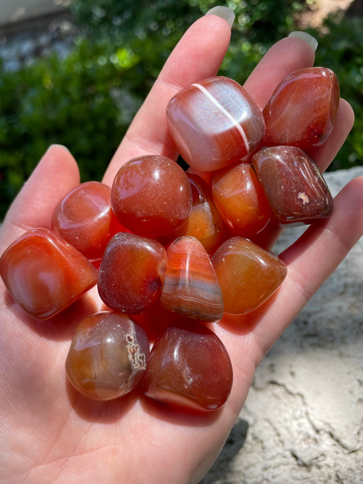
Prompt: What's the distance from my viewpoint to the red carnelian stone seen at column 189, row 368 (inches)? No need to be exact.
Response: 7 in.

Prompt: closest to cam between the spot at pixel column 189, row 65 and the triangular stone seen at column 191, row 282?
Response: The triangular stone seen at column 191, row 282.

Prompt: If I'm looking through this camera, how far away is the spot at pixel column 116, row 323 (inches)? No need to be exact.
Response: 8 in.

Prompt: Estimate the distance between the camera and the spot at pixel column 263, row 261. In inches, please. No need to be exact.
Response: 8 in.

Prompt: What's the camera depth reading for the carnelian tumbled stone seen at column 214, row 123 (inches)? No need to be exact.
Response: 8 in.

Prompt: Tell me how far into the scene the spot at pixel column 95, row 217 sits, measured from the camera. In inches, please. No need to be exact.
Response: 8 in.

